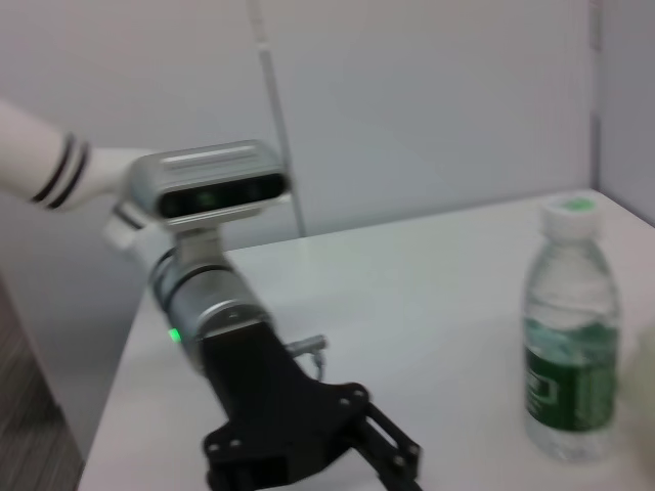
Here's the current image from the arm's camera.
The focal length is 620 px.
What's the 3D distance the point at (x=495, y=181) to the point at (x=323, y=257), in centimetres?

26.0 cm

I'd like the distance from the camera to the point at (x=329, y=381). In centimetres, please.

53.9 cm

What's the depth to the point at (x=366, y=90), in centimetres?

76.1 cm

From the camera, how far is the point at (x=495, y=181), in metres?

0.831 m

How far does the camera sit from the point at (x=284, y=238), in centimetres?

83.7 cm

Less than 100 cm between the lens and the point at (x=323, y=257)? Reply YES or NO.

YES

